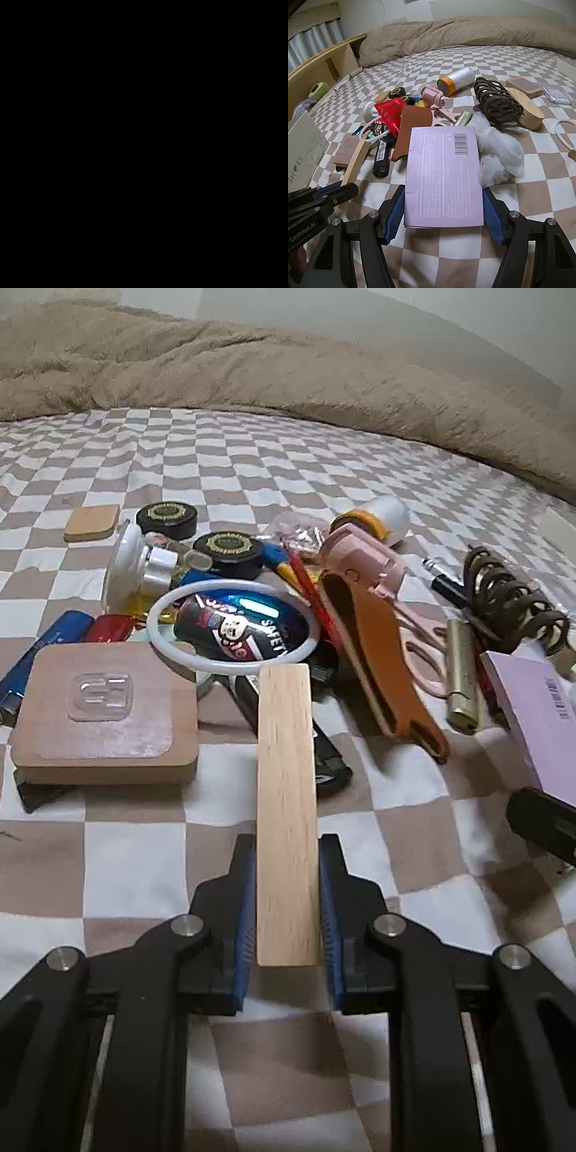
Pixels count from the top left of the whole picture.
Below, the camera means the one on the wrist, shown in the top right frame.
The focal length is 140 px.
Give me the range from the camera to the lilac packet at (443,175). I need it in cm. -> 10.9 centimetres.
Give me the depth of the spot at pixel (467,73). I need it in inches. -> 10.5 inches.
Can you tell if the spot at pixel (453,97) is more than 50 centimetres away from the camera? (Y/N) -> N.
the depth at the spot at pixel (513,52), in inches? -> 17.2 inches.
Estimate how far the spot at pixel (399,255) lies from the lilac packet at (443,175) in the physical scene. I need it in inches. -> 3.9 inches.
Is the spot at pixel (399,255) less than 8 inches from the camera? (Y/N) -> Y.
